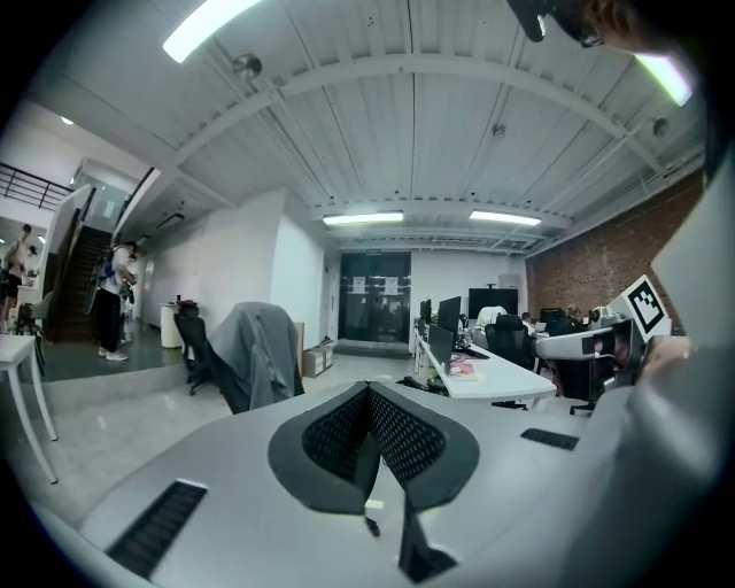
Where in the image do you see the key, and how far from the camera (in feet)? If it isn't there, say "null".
null
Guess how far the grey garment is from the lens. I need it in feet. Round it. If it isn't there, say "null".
2
